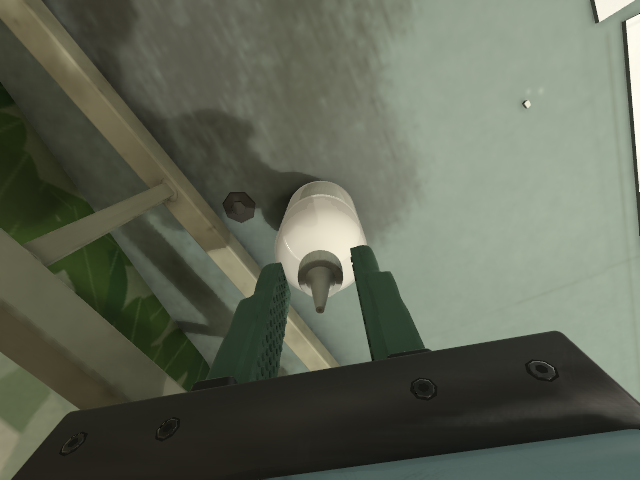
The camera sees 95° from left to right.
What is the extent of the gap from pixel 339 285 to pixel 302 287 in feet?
0.060

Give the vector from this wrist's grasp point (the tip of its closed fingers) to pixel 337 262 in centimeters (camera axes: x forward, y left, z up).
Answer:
(-0.7, -0.9, 0.5)

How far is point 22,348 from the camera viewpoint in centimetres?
9.4

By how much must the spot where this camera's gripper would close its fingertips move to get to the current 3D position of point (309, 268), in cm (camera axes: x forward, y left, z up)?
(-1.0, 0.5, 0.2)

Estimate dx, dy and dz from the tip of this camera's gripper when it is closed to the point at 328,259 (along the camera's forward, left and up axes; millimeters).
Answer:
(-10, -4, 7)

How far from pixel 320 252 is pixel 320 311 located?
0.111 ft

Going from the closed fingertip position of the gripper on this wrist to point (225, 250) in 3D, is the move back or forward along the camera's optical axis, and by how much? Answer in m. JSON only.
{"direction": "forward", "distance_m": 0.070}

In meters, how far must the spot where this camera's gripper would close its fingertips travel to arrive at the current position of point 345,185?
0.103

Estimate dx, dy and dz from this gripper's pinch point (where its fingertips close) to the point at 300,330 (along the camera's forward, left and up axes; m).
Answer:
(0.102, 0.017, -0.062)

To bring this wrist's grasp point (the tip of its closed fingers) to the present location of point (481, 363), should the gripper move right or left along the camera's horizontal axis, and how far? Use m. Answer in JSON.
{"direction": "right", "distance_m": 0.031}

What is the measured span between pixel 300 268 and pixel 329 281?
1.6cm

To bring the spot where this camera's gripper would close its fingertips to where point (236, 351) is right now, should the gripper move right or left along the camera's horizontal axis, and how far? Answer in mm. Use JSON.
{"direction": "left", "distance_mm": 26}

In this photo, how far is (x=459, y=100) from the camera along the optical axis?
0.685 feet

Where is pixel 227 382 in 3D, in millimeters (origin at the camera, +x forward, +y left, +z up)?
(78, 25, -38)

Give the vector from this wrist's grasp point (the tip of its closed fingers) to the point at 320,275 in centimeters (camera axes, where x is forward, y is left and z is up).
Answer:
(-1.3, -0.1, -0.1)

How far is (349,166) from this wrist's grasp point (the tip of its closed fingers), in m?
0.108

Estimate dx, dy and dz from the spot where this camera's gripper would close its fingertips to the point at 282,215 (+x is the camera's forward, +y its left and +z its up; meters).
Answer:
(0.092, 0.031, 0.037)

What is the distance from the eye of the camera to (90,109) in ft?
0.604

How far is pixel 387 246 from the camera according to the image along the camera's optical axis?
25.4cm

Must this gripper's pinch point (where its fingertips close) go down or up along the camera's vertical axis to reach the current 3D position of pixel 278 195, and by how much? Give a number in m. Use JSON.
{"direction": "up", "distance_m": 0.052}
